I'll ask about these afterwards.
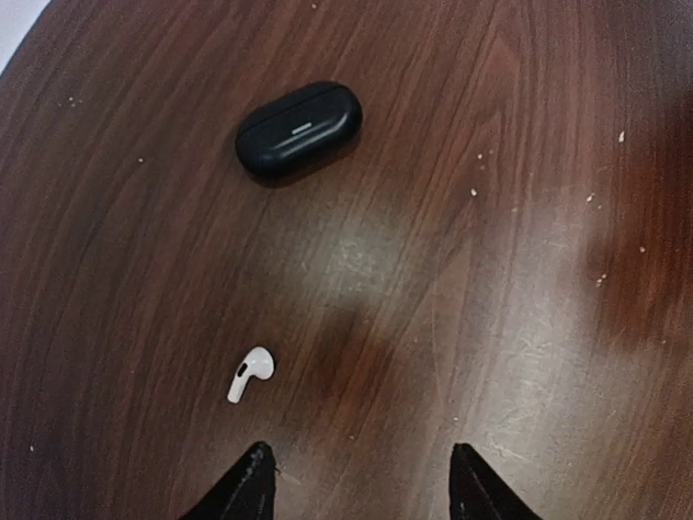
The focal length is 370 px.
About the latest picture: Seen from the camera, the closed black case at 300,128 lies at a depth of 16.8 cm.
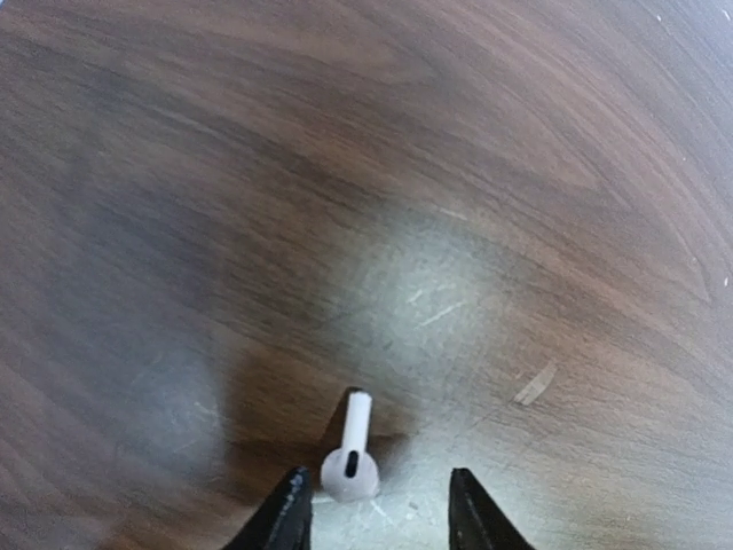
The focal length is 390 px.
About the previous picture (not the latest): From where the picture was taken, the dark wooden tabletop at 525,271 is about 17.8 cm away.
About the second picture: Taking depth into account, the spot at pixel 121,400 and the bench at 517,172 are 14.5 cm apart.
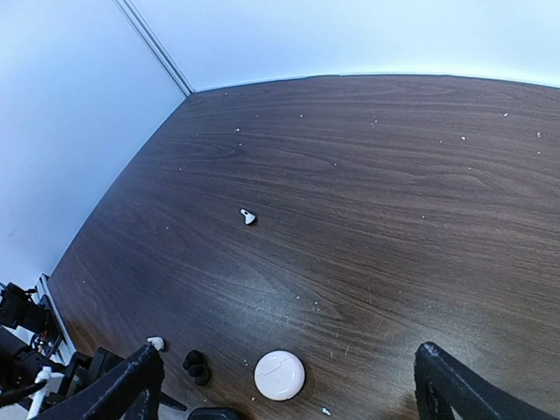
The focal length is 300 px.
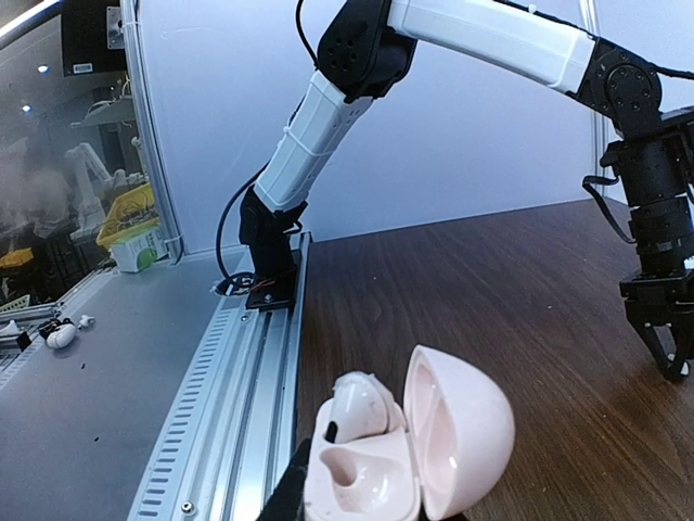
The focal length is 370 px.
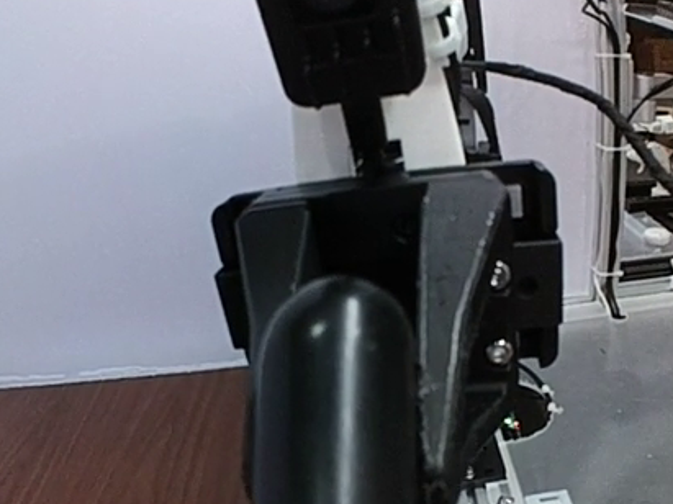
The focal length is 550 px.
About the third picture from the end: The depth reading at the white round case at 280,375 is 24.2 cm.
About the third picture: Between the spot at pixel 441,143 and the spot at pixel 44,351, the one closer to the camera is the spot at pixel 441,143.
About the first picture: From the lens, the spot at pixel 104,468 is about 16.5 cm away.
